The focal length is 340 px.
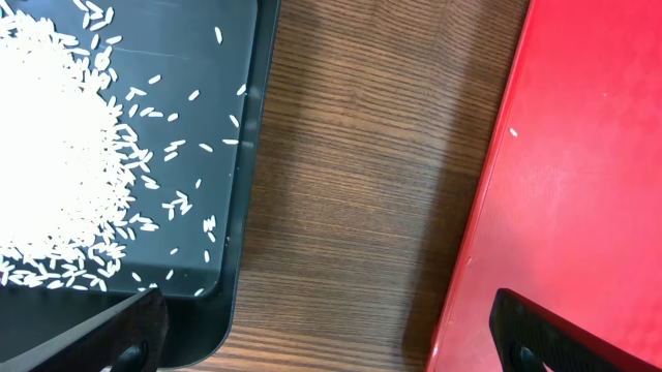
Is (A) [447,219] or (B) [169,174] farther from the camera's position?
(A) [447,219]

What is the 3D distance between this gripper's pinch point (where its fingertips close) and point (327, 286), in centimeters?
10.7

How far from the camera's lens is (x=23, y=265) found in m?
0.163

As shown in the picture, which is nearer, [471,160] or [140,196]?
[140,196]

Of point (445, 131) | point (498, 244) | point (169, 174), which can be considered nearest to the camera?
point (169, 174)

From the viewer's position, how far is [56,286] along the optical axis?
0.168 m

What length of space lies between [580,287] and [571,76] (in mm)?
145

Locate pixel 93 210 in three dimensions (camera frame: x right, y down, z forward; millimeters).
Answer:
(-116, 11, 162)

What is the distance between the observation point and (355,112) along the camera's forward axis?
17.7 cm

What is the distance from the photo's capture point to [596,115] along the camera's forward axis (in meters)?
0.201

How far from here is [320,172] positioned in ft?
0.594

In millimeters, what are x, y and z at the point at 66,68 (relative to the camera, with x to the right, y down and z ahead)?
(-116, -52, 146)

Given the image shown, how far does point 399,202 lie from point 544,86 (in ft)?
0.347

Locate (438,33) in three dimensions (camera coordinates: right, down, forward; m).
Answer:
(0.055, -0.080, 0.174)

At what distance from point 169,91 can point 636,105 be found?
26.8 centimetres

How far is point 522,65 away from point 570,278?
0.150 m

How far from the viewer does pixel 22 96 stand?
145 mm

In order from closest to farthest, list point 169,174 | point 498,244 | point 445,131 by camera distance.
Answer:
1. point 169,174
2. point 445,131
3. point 498,244

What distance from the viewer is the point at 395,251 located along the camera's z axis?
20.2 cm

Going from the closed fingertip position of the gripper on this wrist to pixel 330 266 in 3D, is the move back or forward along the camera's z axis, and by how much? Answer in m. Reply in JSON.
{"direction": "forward", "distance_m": 0.101}

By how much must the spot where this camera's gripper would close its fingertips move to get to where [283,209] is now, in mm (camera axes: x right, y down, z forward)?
(-25, -22, 87)

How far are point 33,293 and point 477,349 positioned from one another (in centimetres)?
26.4

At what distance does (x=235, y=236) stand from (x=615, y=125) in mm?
236

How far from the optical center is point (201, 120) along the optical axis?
0.161m

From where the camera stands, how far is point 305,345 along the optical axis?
206 millimetres

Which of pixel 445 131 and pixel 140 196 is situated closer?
pixel 140 196

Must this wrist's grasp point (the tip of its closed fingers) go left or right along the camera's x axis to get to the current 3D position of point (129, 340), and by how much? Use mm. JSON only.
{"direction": "left", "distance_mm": 47}
